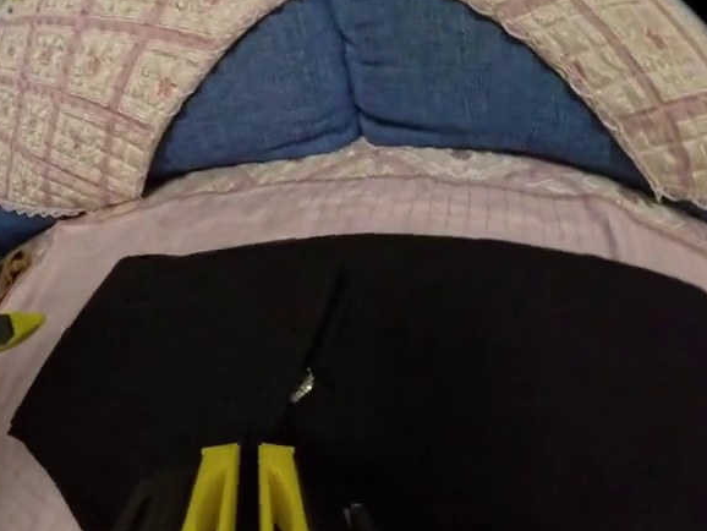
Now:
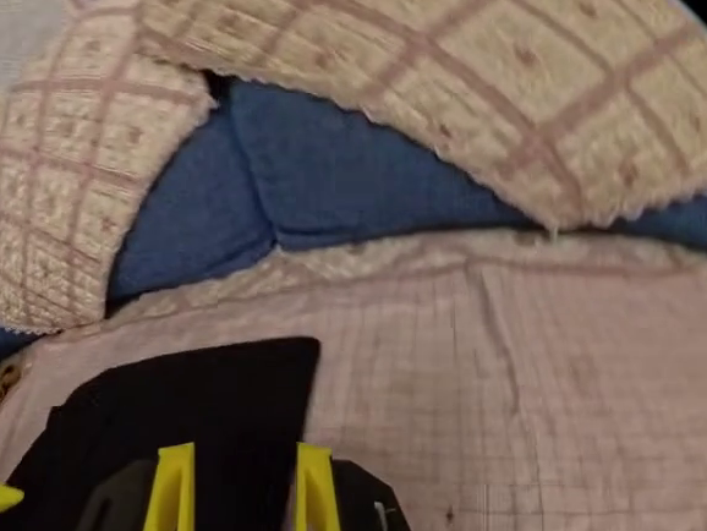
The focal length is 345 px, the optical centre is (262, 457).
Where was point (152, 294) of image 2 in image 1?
[205, 172]
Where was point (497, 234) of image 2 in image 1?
[602, 182]
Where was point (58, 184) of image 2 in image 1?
[107, 46]
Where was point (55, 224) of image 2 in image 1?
[97, 87]
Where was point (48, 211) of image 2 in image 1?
[90, 74]
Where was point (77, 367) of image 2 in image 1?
[107, 246]
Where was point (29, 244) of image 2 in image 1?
[60, 112]
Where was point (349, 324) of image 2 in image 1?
[470, 225]
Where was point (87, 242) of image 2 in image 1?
[136, 106]
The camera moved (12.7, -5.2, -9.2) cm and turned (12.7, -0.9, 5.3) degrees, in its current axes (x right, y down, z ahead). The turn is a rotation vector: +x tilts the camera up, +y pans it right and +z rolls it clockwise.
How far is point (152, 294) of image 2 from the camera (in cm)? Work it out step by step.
In image 1: (205, 172)
Lens distortion: too large to triangulate
Estimated depth: about 91.2 cm
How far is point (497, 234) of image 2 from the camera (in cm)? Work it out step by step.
In image 1: (602, 182)
Lens distortion: too large to triangulate
Estimated depth: about 47.8 cm
